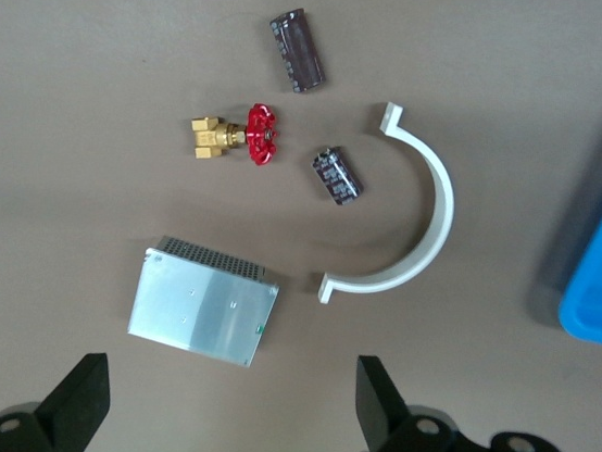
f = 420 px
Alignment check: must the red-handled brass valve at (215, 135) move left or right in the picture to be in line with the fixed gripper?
right
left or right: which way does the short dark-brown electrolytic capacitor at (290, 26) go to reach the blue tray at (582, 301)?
right
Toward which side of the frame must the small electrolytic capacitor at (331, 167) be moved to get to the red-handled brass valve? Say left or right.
left
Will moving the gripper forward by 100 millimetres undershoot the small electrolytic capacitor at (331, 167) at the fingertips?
yes
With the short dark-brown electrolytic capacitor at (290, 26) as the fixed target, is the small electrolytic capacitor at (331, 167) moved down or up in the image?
up
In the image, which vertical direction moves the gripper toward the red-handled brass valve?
up
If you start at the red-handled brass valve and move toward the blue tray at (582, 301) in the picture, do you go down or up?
down
